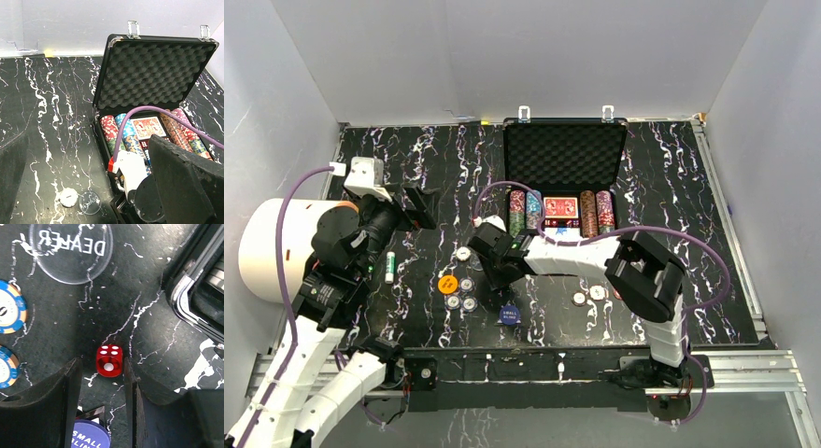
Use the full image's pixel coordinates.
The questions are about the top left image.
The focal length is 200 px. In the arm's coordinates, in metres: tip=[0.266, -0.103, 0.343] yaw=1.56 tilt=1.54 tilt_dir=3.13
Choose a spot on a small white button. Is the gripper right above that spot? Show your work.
Small white button: pixel (68, 197)
Going straight down, the gripper lands at: (51, 220)
Offset right in the picture ≈ 0.031 m
Offset up in the picture ≈ 0.046 m
Picture right, in the arm's axes = (cos(yaw), sin(yaw)) = (cos(1.56), sin(1.56)) = (0.011, 1.000)
Picture up, in the arm's axes = (-sin(yaw), cos(yaw)) = (-1.000, 0.011)
Move = offset right · picture right + offset up · picture up = 0.031 · (0.011, 1.000) + 0.046 · (-1.000, 0.011) = (-0.046, 0.032) m
Target = tip + move = (0.266, -0.103) + (-0.046, 0.032) = (0.220, -0.071) m
Length of the move = √((-0.046)² + 0.032²) = 0.056 m
Lined up (within 0.02 m)? 0.056 ≥ 0.02, so no
